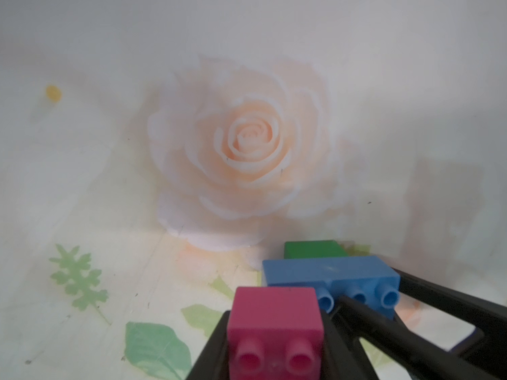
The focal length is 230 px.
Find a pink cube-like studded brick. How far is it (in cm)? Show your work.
Position in the image: (275, 327)
Edge pixels: (229, 345), (322, 345)
Size in the image = 322 - 229 = 93 px
True size ≈ 3.1 cm
Distance from the camera = focal length × true size / size in the image = 230 × 3.1 / 93 = 7.7 cm
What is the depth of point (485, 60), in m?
0.139
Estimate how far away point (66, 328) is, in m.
0.123
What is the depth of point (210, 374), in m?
0.061
